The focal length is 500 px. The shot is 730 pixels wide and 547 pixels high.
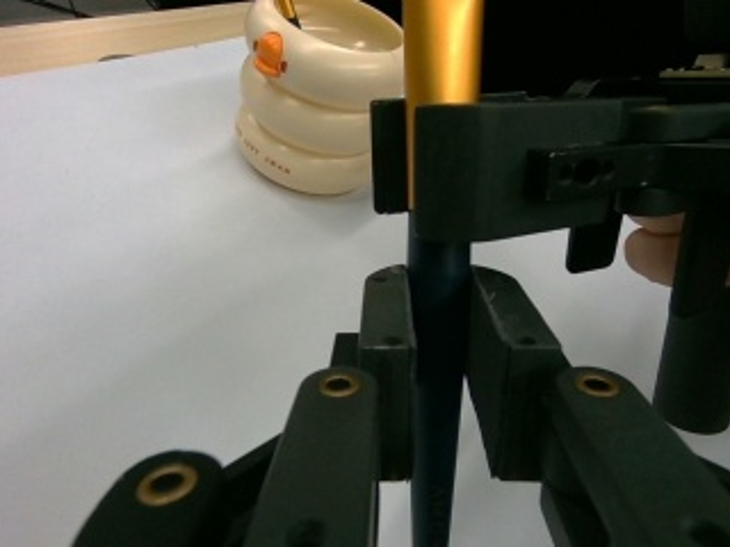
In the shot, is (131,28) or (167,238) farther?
(131,28)

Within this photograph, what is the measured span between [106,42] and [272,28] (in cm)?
22.2

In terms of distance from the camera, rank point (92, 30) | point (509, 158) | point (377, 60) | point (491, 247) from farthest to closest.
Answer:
point (92, 30)
point (491, 247)
point (377, 60)
point (509, 158)

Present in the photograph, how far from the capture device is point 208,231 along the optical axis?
0.289 meters

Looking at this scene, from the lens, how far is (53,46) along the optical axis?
38.8 cm

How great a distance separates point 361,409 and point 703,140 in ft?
0.312

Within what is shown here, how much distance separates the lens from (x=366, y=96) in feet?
0.914

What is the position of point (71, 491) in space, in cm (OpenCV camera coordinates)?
(-10.6, 7.9, 18.6)

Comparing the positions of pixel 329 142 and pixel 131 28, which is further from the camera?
pixel 131 28

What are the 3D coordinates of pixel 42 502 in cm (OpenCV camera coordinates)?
(-11.4, 8.1, 18.1)

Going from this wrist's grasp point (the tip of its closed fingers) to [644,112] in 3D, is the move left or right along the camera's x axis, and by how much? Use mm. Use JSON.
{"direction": "right", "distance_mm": 41}

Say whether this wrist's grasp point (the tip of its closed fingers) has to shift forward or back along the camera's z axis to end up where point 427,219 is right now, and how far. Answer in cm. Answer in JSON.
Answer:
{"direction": "back", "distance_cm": 3.5}

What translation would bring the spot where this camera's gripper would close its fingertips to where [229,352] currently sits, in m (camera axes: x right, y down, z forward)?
(-0.081, 0.030, 0.128)

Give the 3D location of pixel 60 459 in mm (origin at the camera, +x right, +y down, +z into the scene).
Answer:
(-114, 70, 192)

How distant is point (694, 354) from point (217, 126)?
0.320m

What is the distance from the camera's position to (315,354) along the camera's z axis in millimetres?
253

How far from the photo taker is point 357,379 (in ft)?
0.218

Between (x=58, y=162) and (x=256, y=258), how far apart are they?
0.127 meters

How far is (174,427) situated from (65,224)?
129 mm

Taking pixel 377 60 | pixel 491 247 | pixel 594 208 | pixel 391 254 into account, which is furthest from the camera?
pixel 491 247

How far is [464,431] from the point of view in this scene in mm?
245

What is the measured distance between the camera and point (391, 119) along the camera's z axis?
0.349ft

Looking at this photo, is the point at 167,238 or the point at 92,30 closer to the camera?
the point at 167,238

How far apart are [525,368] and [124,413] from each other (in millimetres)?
191

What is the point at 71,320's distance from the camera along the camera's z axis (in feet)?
0.756

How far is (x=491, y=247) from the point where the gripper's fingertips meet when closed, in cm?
25.1

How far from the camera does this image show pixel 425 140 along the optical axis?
7.3 centimetres
